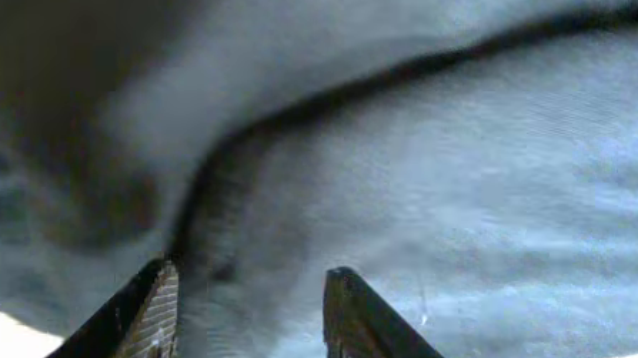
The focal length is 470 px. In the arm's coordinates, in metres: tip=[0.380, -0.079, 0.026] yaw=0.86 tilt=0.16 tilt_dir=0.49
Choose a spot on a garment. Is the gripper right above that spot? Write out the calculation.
Garment: at (483, 171)
Going straight down, the gripper lands at: (233, 194)
Gap right in the image ≈ 0.064 m
Gap up in the image ≈ 0.007 m
Image right, in the arm's axes = (cos(yaw), sin(yaw)) = (cos(0.86), sin(0.86)) = (0.652, 0.758)
Image up, in the arm's axes = (-sin(yaw), cos(yaw)) = (-0.758, 0.652)
Move = gap right × image right + gap up × image up = 0.064 × (0.652, 0.758) + 0.007 × (-0.758, 0.652) = (0.036, 0.053) m
Goal = tip + move = (0.380, -0.079) + (0.036, 0.053) = (0.416, -0.026) m
Length of the move = √(0.036² + 0.053²) = 0.064 m
Lined up (within 0.02 m)? 0.064 ≥ 0.02, so no
